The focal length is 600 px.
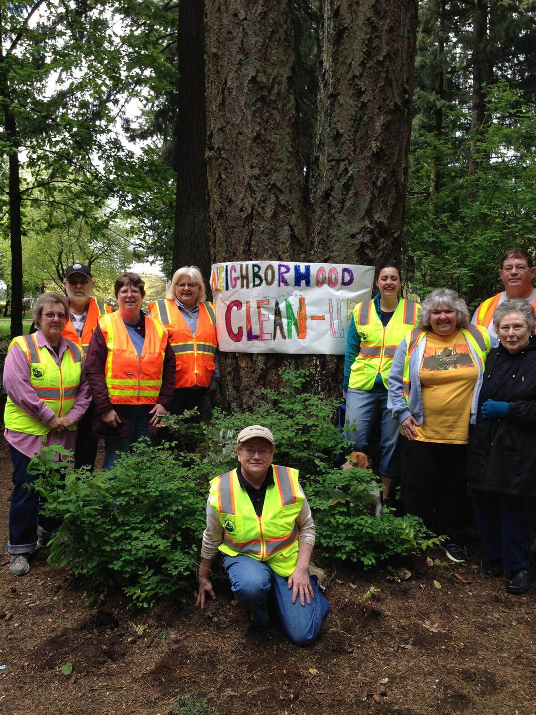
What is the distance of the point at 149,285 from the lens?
49.2m

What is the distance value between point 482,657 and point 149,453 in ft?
7.46

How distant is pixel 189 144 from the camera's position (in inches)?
337

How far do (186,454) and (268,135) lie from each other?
2.60 metres

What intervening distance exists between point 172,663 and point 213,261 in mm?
3149

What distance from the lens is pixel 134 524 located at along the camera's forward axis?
3.58 meters

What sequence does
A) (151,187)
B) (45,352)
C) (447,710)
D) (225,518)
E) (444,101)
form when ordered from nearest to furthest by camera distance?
(447,710) < (225,518) < (45,352) < (151,187) < (444,101)

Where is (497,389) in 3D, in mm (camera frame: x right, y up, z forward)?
(1474, -207, 3812)

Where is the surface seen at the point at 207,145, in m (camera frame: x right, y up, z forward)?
(-0.51, 1.80, 5.06)

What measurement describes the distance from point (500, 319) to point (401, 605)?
1887 mm

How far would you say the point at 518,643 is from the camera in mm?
3287

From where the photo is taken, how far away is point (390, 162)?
4.76 meters

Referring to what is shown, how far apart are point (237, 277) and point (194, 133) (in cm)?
455

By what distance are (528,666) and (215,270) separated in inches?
140

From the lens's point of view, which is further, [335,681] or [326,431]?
[326,431]

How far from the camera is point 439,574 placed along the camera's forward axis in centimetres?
395

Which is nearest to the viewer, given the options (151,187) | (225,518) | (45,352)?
(225,518)

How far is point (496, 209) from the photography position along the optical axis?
632 centimetres

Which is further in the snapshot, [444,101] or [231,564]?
[444,101]

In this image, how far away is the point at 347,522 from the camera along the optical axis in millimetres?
3757

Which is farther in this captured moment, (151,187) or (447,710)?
(151,187)

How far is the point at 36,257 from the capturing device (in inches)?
1320

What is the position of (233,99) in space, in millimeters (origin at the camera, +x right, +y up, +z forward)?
(-279, 2085, 4834)
